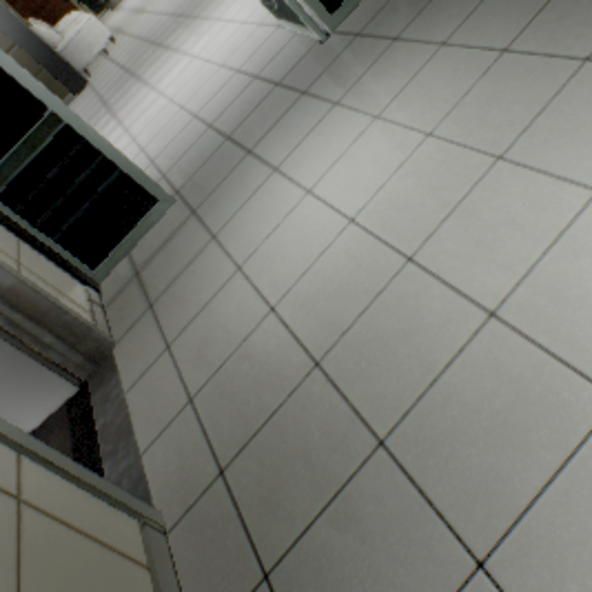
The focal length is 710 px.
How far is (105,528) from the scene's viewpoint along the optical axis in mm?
2394

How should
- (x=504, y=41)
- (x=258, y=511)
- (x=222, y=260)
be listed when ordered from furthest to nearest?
1. (x=222, y=260)
2. (x=504, y=41)
3. (x=258, y=511)

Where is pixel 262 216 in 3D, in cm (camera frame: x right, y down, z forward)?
(-17, -43, 362)

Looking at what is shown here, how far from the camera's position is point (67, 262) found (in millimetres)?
4500

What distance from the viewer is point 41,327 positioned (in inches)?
146

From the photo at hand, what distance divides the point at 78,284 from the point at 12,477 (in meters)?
2.34

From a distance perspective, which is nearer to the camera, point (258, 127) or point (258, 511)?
point (258, 511)

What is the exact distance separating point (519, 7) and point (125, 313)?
264cm

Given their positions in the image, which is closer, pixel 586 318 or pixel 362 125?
pixel 586 318

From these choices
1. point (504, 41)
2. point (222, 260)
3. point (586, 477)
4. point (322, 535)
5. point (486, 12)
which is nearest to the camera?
point (586, 477)

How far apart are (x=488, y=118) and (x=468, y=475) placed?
57.7 inches

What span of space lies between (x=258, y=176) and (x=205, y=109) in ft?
5.90

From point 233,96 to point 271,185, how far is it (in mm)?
1714

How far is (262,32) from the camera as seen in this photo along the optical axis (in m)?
5.74

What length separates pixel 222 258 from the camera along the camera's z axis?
3.65m

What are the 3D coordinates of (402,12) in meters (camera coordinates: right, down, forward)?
(0.63, -1.69, 3.96)

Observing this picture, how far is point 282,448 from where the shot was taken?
2464 mm

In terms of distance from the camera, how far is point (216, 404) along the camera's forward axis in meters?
2.90

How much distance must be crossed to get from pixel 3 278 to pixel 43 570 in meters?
1.94

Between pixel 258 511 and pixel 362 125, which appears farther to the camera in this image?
pixel 362 125

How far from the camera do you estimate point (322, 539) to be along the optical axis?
2121 mm

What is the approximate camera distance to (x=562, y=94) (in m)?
2.50

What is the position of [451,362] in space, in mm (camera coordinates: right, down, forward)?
(463, 180, 2149)
